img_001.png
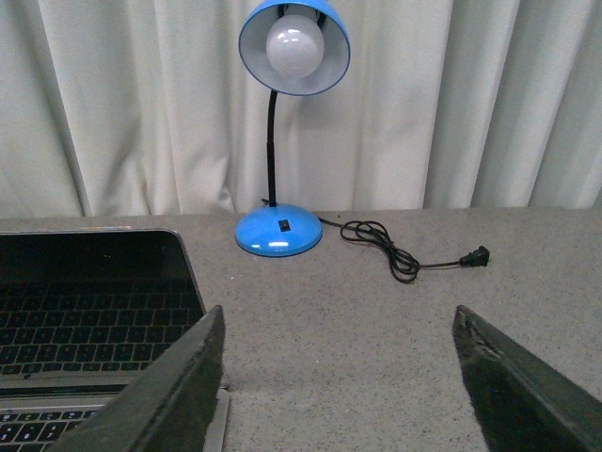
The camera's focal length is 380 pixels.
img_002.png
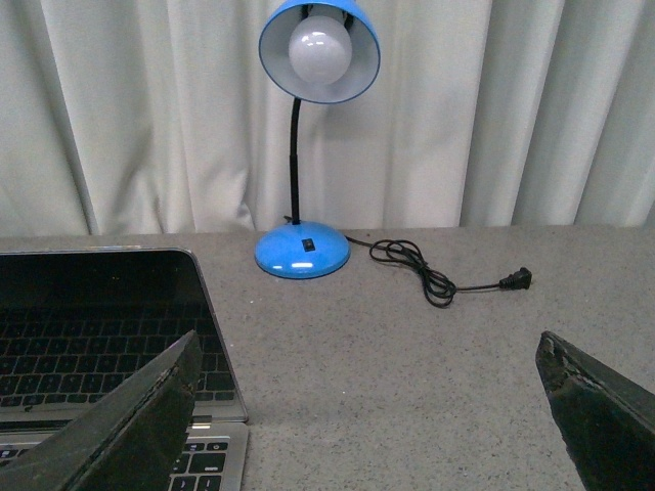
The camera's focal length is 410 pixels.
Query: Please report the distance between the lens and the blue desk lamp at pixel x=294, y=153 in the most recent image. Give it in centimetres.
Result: Close to 59.8 cm.
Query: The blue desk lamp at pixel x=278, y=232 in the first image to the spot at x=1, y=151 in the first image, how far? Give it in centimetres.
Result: Looks like 47.6 cm.
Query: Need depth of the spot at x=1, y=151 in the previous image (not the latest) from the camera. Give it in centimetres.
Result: Roughly 61.0 cm from the viewpoint.
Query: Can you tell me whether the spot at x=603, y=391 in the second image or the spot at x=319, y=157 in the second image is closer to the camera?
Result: The spot at x=603, y=391 in the second image, it seems.
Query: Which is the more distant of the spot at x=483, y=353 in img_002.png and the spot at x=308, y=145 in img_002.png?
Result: The spot at x=308, y=145 in img_002.png, by depth.
